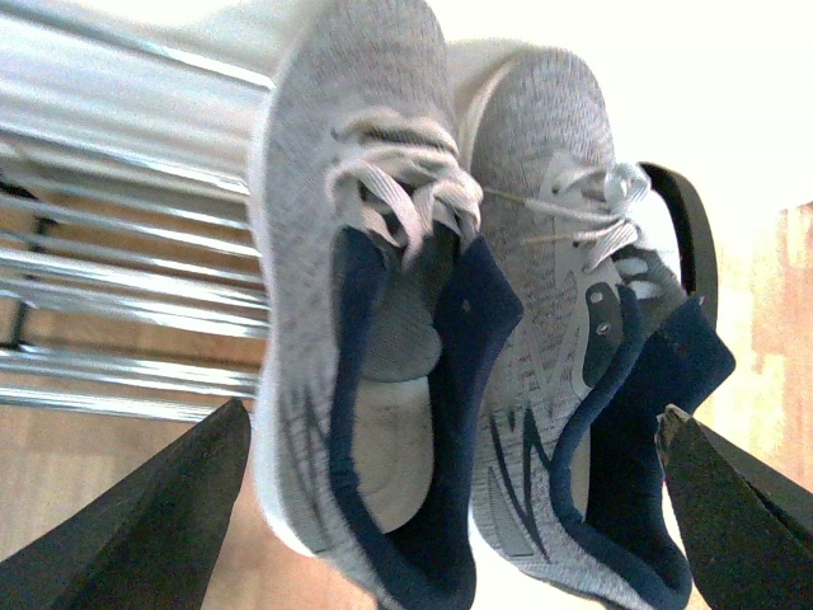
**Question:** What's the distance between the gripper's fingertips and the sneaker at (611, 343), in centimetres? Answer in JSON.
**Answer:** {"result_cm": 9}

